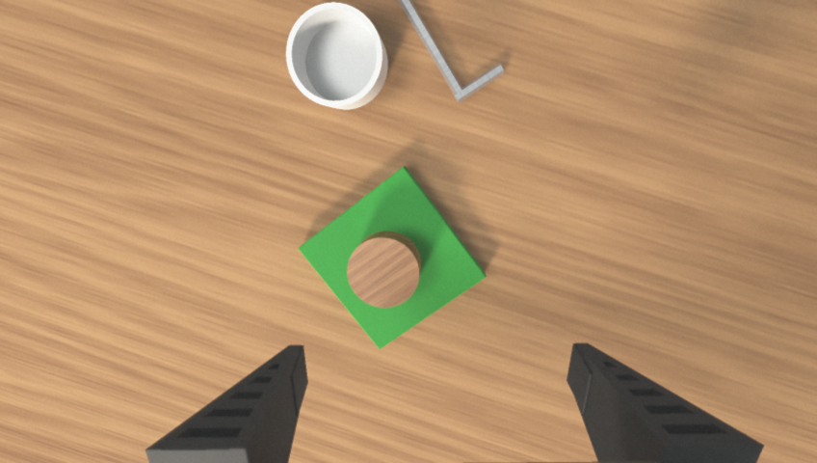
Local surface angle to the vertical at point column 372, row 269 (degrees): 90 degrees
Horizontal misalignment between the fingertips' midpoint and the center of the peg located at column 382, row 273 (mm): 31 mm
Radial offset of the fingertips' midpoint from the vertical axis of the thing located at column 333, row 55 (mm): 118 mm
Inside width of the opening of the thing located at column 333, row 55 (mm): 36 mm
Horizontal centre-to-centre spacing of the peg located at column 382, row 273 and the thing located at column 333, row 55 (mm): 94 mm
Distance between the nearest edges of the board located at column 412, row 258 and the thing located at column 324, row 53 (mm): 33 mm
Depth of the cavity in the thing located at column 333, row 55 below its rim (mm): 17 mm
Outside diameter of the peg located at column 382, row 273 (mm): 32 mm
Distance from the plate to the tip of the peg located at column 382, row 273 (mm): 15 mm
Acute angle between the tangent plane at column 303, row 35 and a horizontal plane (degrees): 89 degrees
